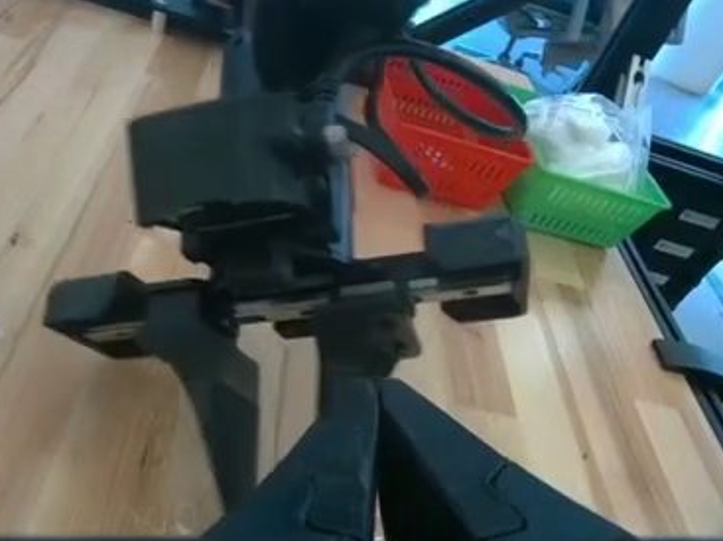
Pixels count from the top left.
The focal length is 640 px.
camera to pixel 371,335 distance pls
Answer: 22.2cm
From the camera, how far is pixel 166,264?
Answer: 34.5cm
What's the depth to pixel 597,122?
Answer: 50.1cm
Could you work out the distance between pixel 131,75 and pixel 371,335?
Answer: 36.2cm
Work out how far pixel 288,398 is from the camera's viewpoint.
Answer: 30.6cm
